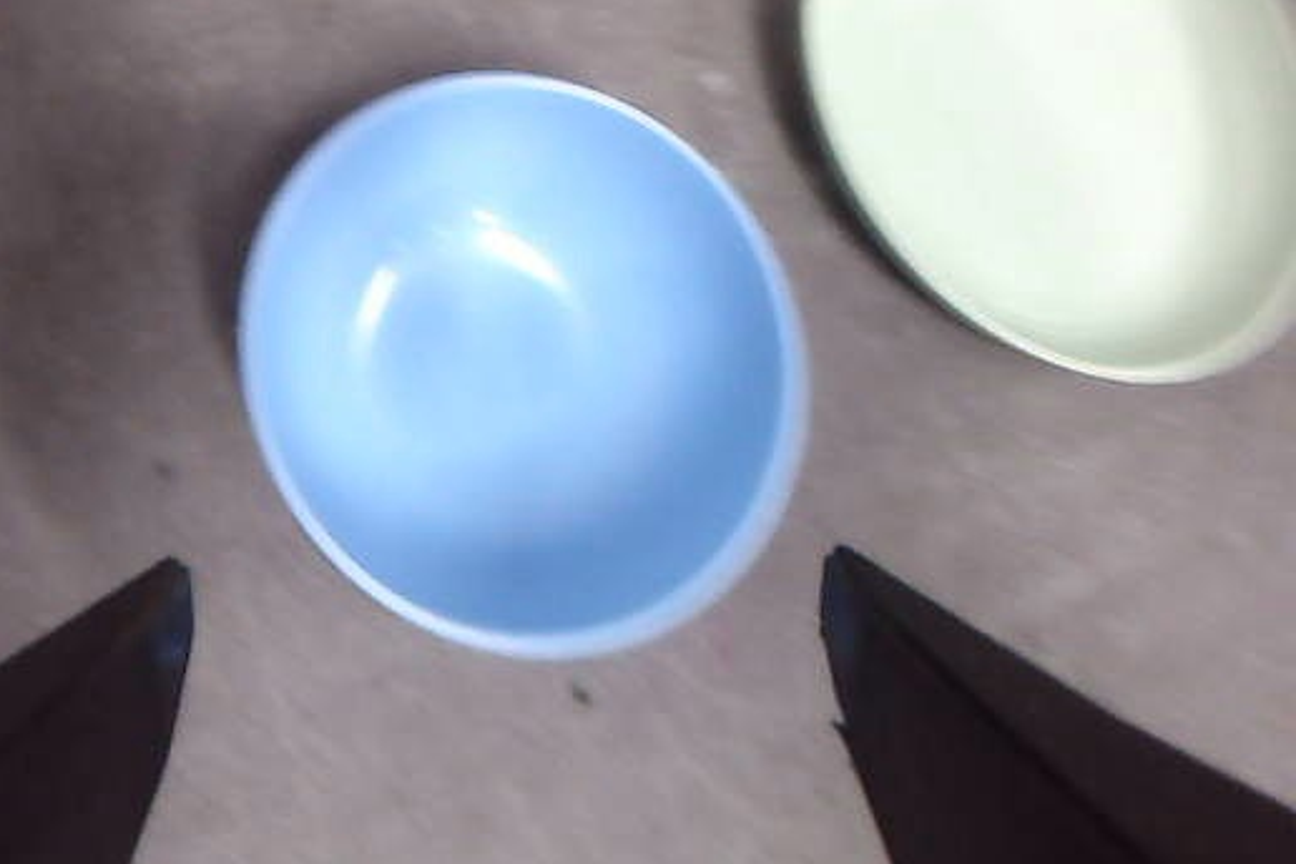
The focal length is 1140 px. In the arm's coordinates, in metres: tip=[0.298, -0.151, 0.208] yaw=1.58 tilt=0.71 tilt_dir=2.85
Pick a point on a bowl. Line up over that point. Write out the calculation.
Bowl: pixel (523, 357)
Where the gripper would land: (344, 646)
Offset right in the image ≈ 0.045 m
Offset up in the image ≈ 0.076 m
Image right, in the arm's axes = (cos(yaw), sin(yaw)) = (cos(1.58), sin(1.58)) = (-0.009, 1.000)
Image up, in the arm's axes = (-sin(yaw), cos(yaw)) = (-1.000, -0.009)
Move = offset right × image right + offset up × image up = 0.045 × (-0.009, 1.000) + 0.076 × (-1.000, -0.009) = (-0.076, 0.044) m
New position = tip + move = (0.298, -0.151) + (-0.076, 0.044) = (0.222, -0.107) m
Length of the move = √((-0.076)² + 0.044²) = 0.088 m
Lined up to begin with (within 0.02 m)? 0.088 ≥ 0.02, so no
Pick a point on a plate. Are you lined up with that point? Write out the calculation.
Plate: pixel (1061, 86)
Where the gripper would land: (344, 646)
Offset right in the image ≈ 0.241 m
Offset up in the image ≈ 0.187 m
Image right, in the arm's axes = (cos(yaw), sin(yaw)) = (cos(1.58), sin(1.58)) = (-0.009, 1.000)
Image up, in the arm's axes = (-sin(yaw), cos(yaw)) = (-1.000, -0.009)
Move = offset right × image right + offset up × image up = 0.241 × (-0.009, 1.000) + 0.187 × (-1.000, -0.009) = (-0.189, 0.239) m
New position = tip + move = (0.298, -0.151) + (-0.189, 0.239) = (0.109, 0.088) m
Length of the move = √((-0.189)² + 0.239²) = 0.305 m
Lined up (within 0.02 m)? 0.305 ≥ 0.02, so no
